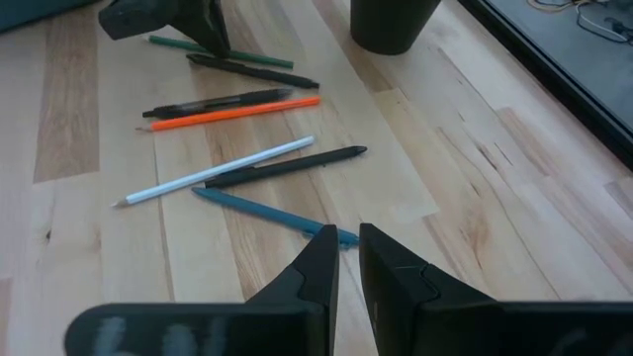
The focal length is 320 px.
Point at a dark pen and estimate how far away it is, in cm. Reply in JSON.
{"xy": [179, 110], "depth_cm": 29.9}
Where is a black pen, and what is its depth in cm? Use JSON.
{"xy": [253, 173], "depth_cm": 27.0}
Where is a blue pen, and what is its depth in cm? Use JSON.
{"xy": [302, 223], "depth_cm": 25.1}
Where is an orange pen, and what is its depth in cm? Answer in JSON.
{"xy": [205, 118], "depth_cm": 29.8}
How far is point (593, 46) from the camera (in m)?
2.222
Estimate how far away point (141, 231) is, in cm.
23.8
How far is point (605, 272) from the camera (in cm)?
26.5
